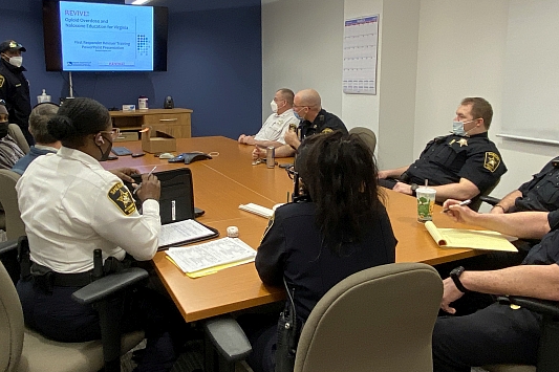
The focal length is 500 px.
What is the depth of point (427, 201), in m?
2.25
